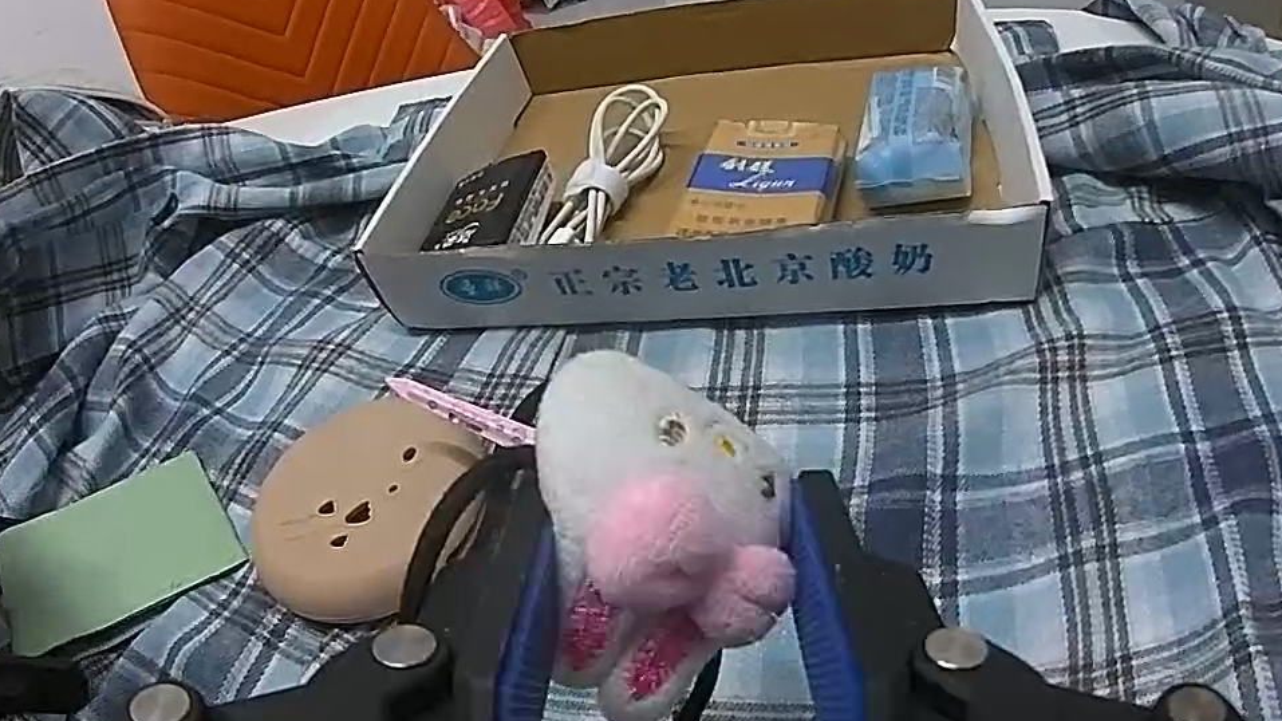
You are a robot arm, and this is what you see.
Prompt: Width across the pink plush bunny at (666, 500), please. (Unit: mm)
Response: 30 mm

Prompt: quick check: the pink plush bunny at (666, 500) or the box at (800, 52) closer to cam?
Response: the pink plush bunny

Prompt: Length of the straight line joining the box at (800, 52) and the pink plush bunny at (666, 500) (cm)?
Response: 33.8 cm

